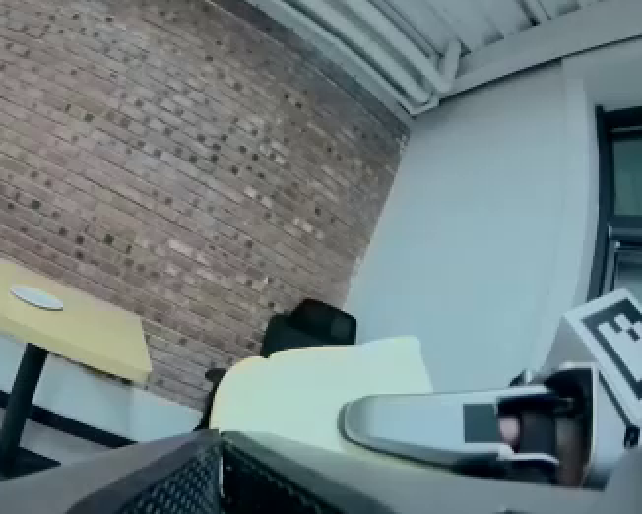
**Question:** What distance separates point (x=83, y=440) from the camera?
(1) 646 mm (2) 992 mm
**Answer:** (2)

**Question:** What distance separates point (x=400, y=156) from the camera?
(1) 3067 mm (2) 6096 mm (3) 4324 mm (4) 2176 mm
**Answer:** (4)

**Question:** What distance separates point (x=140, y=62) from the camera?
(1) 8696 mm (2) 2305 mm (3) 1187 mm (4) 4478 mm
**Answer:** (3)

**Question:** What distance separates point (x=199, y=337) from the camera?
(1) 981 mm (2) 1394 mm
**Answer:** (2)

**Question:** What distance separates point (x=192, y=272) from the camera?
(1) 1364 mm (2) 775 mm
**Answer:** (1)

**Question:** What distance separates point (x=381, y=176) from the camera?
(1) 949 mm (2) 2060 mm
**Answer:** (2)

